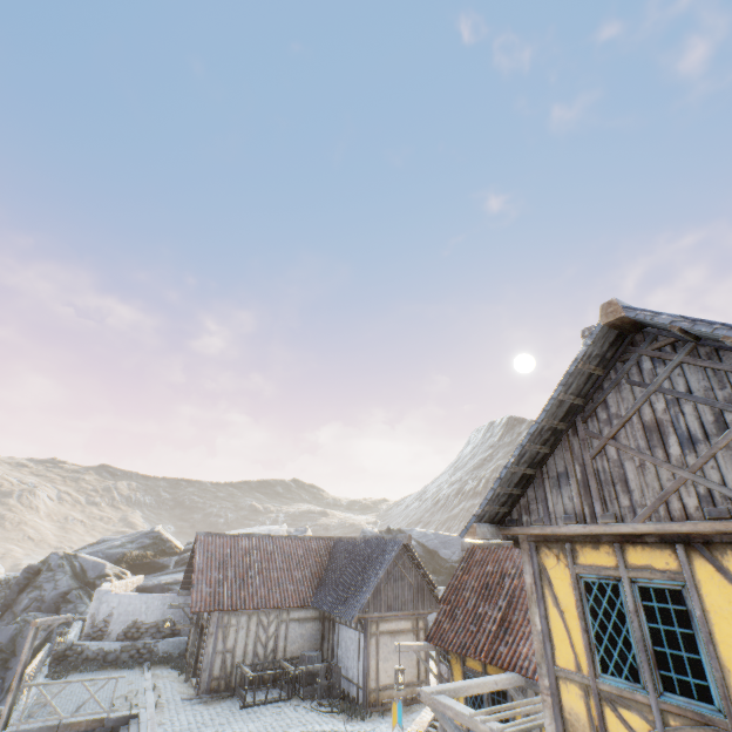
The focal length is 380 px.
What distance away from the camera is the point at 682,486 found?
4.77m

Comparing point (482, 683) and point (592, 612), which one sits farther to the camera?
point (482, 683)

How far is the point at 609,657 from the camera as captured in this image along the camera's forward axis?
525 centimetres

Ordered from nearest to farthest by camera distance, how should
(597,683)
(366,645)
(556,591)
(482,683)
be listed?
(597,683) → (556,591) → (482,683) → (366,645)

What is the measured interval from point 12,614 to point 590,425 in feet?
119

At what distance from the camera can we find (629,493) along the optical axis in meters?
5.27

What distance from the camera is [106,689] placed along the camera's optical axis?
51.0 ft

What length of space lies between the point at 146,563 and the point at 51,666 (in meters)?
16.2

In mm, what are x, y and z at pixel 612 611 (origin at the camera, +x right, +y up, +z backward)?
(3518, -3508, -5336)

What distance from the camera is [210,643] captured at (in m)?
15.7

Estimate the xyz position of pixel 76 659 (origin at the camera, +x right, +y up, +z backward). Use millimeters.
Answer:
(-13953, -14222, -18106)

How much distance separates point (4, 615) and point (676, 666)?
124 feet

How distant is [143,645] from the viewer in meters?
19.1

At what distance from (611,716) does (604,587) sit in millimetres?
1563

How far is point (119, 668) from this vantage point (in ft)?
59.4

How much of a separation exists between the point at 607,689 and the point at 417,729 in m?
11.2

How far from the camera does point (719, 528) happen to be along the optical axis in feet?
14.2

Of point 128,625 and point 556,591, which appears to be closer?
point 556,591

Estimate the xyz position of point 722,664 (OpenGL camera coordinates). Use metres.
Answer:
(4.07, -3.42, -4.28)

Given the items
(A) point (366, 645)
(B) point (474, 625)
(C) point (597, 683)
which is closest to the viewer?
(C) point (597, 683)

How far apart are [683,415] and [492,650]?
880 cm

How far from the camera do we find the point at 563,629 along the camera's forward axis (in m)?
5.87

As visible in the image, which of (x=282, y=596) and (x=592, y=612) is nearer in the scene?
(x=592, y=612)
